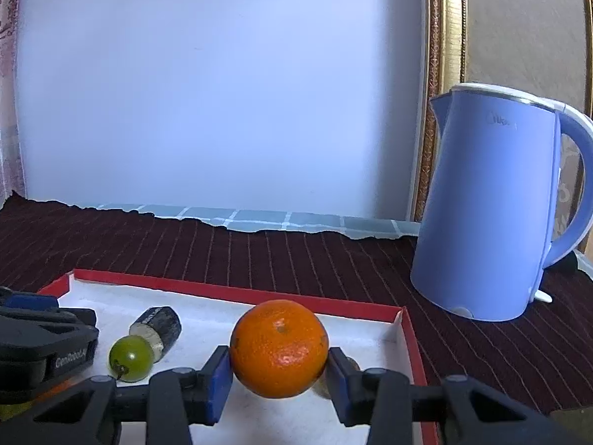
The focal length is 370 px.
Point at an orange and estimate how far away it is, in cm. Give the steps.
Location: (279, 339)
Opposite edges: (230, 348), (328, 348)
Size in pixels = 328 - 230 = 98 px
True size ≈ 3.6 cm
Depth = focal length * true size / size in pixels = 370 * 3.6 / 98 = 13.6 cm
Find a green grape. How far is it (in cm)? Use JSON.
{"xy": [130, 353], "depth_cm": 23.6}
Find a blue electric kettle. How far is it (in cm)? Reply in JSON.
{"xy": [484, 247], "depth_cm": 32.0}
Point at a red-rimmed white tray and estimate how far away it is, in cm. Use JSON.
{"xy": [376, 335], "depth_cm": 29.5}
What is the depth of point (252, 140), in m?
0.82
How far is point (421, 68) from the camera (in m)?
0.62
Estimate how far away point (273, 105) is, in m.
0.77
